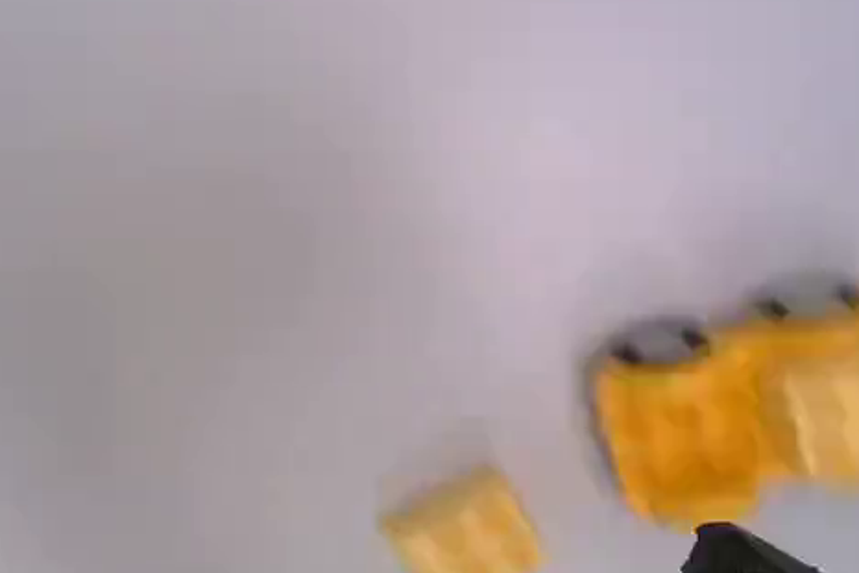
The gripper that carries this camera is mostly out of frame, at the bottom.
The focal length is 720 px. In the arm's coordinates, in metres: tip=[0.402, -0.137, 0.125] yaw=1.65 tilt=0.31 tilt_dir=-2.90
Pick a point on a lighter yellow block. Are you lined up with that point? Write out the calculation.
Lighter yellow block: at (843, 414)
Where the gripper would land: (364, 342)
Gap right in the image: about 0.139 m
Gap up in the image: about -0.015 m
Image right, in the arm's axes = (cos(yaw), sin(yaw)) = (cos(1.65), sin(1.65)) = (-0.079, 0.997)
Image up, in the arm's axes = (-sin(yaw), cos(yaw)) = (-0.997, -0.079)
Move = gap right * image right + gap up * image up = 0.139 * (-0.079, 0.997) + (-0.015) * (-0.997, -0.079) = (0.004, 0.140) m
New position = tip + move = (0.402, -0.137) + (0.004, 0.140) = (0.406, 0.003) m
Length of the move = sqrt(0.004^2 + 0.140^2) = 0.140 m
Lined up (within 0.02 m)? 0.140 >= 0.02, so no
